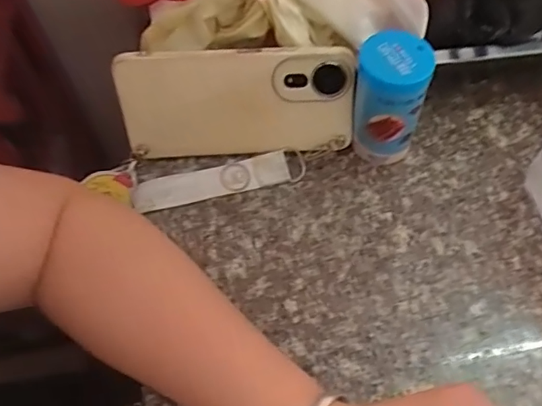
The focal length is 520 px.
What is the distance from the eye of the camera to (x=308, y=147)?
395 millimetres

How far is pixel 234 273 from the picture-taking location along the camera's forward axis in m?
0.35

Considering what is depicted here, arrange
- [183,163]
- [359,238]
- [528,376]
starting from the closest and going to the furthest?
[528,376] → [359,238] → [183,163]

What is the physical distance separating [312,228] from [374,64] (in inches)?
4.73

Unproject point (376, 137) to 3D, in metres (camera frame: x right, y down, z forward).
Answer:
(0.076, -0.047, 0.365)

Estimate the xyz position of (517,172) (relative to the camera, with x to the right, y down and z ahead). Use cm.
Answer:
(19.2, -2.4, 38.4)

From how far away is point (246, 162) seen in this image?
39.4 centimetres

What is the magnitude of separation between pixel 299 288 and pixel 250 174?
0.10m

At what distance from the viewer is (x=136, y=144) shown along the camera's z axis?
1.288 ft

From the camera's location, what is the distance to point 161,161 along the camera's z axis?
0.40 meters

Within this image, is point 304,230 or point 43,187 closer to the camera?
point 43,187

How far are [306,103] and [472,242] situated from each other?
156 millimetres

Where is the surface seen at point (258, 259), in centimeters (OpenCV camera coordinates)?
(-0.8, 3.9, 35.6)

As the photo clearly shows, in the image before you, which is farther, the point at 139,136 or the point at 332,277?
the point at 139,136

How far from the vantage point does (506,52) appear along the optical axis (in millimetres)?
388

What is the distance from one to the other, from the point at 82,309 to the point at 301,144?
0.635ft

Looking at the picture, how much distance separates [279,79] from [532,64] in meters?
0.23

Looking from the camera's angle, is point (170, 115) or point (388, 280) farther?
point (170, 115)

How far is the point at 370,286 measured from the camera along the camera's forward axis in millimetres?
342

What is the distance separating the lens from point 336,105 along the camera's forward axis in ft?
1.23

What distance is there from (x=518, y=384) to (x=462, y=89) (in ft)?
0.81

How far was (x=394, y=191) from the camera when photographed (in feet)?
1.25

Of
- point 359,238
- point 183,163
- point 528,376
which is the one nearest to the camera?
point 528,376
